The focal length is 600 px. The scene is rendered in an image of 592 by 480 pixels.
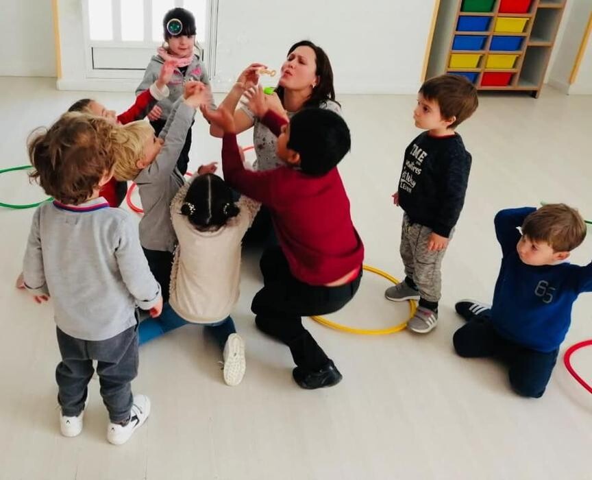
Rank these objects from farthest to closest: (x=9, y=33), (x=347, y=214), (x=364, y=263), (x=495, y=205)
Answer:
(x=9, y=33) → (x=495, y=205) → (x=364, y=263) → (x=347, y=214)

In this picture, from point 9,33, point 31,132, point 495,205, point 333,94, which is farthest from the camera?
point 9,33

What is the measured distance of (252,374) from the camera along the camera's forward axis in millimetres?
1864

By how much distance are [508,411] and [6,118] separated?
3078 millimetres

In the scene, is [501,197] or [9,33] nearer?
[501,197]

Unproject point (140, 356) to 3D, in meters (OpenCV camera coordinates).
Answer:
(-0.49, 0.37, 1.88)

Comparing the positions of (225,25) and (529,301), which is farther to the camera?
(225,25)

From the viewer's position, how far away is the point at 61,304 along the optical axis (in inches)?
54.1

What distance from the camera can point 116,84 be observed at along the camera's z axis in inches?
159

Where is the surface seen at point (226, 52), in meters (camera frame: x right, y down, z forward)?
(-0.48, -1.30, 4.15)

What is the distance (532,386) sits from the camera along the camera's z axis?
1.86 metres

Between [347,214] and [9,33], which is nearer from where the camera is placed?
[347,214]

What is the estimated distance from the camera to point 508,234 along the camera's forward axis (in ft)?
6.35

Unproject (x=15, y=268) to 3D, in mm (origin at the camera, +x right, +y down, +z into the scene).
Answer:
(-1049, 106, 2229)

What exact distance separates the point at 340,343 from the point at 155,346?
0.62 meters

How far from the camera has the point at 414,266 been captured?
7.02 feet

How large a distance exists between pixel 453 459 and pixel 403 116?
2.91 m

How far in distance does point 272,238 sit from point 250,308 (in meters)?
0.38

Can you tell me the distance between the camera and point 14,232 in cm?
243

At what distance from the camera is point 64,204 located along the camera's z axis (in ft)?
4.23

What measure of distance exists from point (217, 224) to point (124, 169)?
291 millimetres

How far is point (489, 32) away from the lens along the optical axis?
175 inches

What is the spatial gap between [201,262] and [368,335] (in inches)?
27.8
